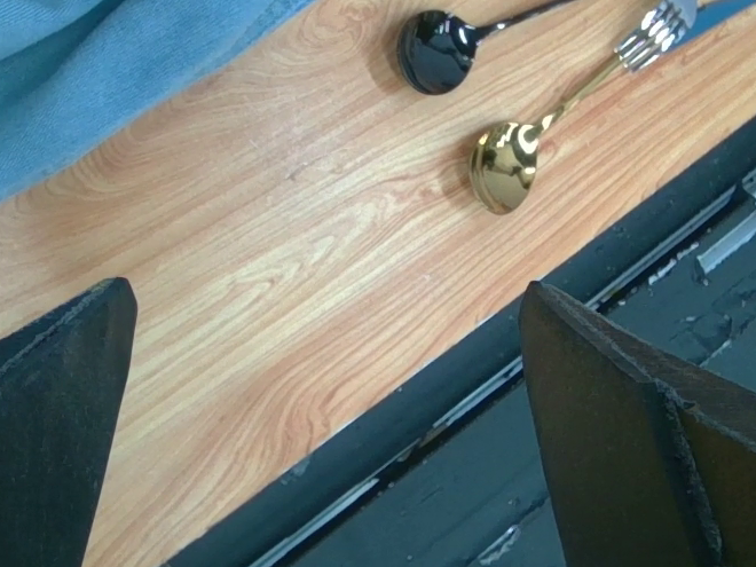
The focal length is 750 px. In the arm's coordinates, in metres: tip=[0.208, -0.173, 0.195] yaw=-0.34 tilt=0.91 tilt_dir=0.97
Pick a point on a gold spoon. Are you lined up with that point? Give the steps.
Gold spoon: at (505, 154)
Spot straight below the gripper: (189, 246)
Error right in the picture ≈ 0.147 m
Error up in the picture ≈ 0.044 m
Picture right, in the arm's axes = (cos(yaw), sin(yaw)) = (cos(-0.34), sin(-0.34)) = (0.943, -0.333)
Picture up, in the arm's axes = (-sin(yaw), cos(yaw)) = (0.333, 0.943)
Move = error right × picture right + error up × picture up = 0.147 × (0.943, -0.333) + 0.044 × (0.333, 0.943) = (0.153, -0.007) m
New position = tip + move = (0.208, -0.173) + (0.153, -0.007) = (0.361, -0.180) m
Distance to move = √(0.153² + (-0.007)²) = 0.153 m
Lined up (within 0.02 m)? 0.153 ≥ 0.02, so no
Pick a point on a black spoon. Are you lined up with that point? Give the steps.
Black spoon: at (439, 39)
Spot straight below the gripper: (189, 246)
Error right in the picture ≈ 0.107 m
Error up in the picture ≈ 0.095 m
Picture right, in the arm's axes = (cos(yaw), sin(yaw)) = (cos(-0.34), sin(-0.34)) = (0.943, -0.333)
Picture up, in the arm's axes = (-sin(yaw), cos(yaw)) = (0.333, 0.943)
Move = error right × picture right + error up × picture up = 0.107 × (0.943, -0.333) + 0.095 × (0.333, 0.943) = (0.133, 0.054) m
New position = tip + move = (0.208, -0.173) + (0.133, 0.054) = (0.341, -0.119) m
Distance to move = √(0.133² + 0.054²) = 0.144 m
Lined up (within 0.02 m)? 0.144 ≥ 0.02, so no
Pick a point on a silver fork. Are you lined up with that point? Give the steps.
Silver fork: at (663, 28)
Spot straight below the gripper: (189, 246)
Error right in the picture ≈ 0.246 m
Error up in the picture ≈ 0.116 m
Picture right, in the arm's axes = (cos(yaw), sin(yaw)) = (cos(-0.34), sin(-0.34)) = (0.943, -0.333)
Picture up, in the arm's axes = (-sin(yaw), cos(yaw)) = (0.333, 0.943)
Move = error right × picture right + error up × picture up = 0.246 × (0.943, -0.333) + 0.116 × (0.333, 0.943) = (0.271, 0.027) m
New position = tip + move = (0.208, -0.173) + (0.271, 0.027) = (0.479, -0.146) m
Distance to move = √(0.271² + 0.027²) = 0.272 m
Lined up (within 0.02 m)? 0.272 ≥ 0.02, so no
